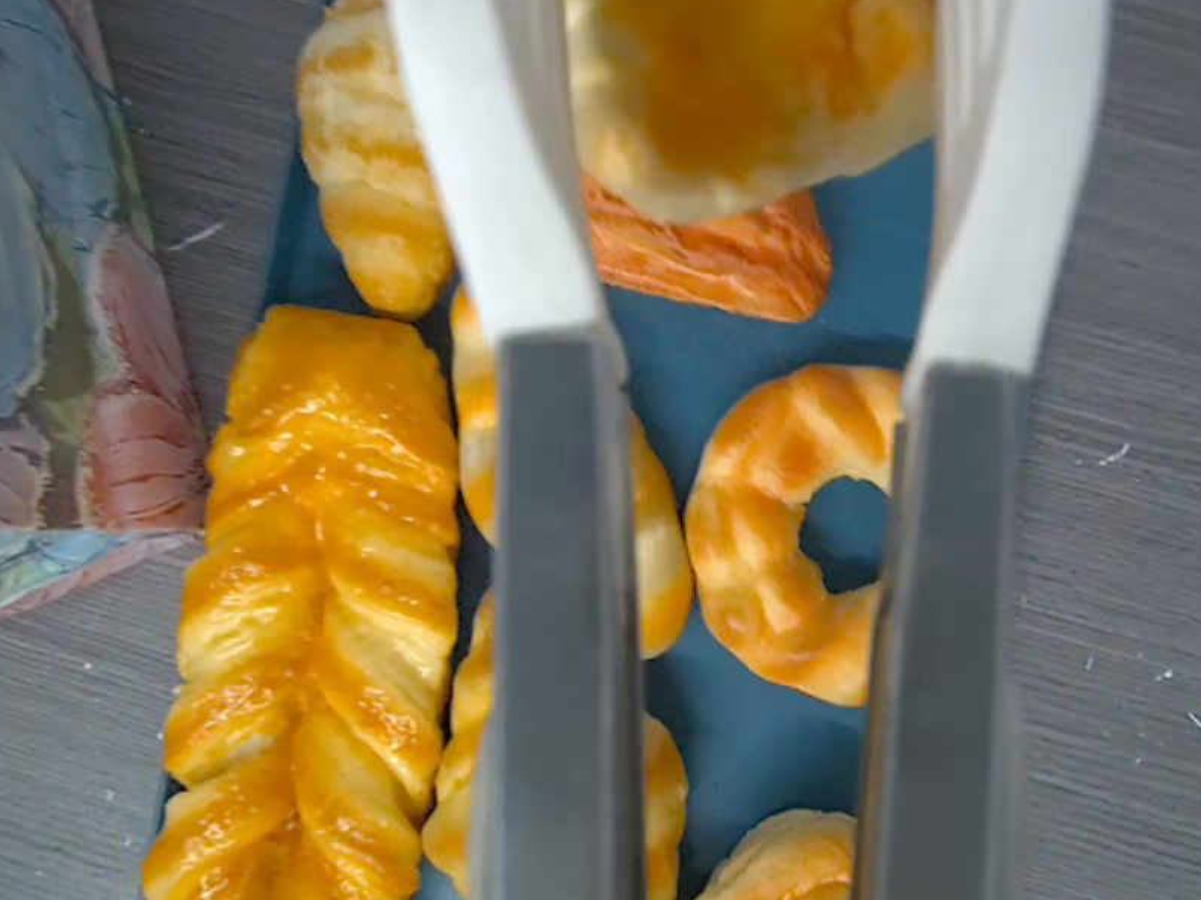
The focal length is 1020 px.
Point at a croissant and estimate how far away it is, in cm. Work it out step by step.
Pixel: (319, 592)
Edges: (184, 680), (438, 718)
Size in the image = √((438 - 184)² + (718 - 680)²) = 257 px
Actual size ≈ 8.3 cm
Distance from the camera = focal length · actual size / size in the image = 1020 · 8.3 / 257 = 32.9 cm
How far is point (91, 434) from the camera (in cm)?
30.2
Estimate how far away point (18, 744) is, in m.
0.362
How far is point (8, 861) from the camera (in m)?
0.359
